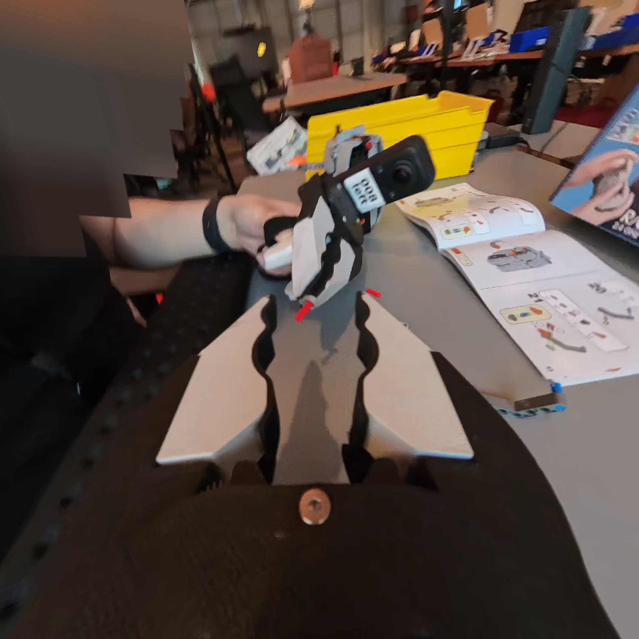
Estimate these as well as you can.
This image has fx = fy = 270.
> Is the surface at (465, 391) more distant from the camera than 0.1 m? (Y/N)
N.
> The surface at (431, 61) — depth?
The surface at (431, 61) sits about 3.23 m away.
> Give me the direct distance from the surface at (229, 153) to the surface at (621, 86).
The distance is about 4.27 m.
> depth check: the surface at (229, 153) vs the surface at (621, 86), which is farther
That's the surface at (229, 153).
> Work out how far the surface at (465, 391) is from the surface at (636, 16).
Somewhere around 2.66 m.
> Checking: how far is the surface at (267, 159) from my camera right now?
It's 1.50 m away.
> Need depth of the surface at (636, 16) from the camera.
Roughly 1.42 m.
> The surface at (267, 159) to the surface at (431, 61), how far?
Roughly 3.25 m.
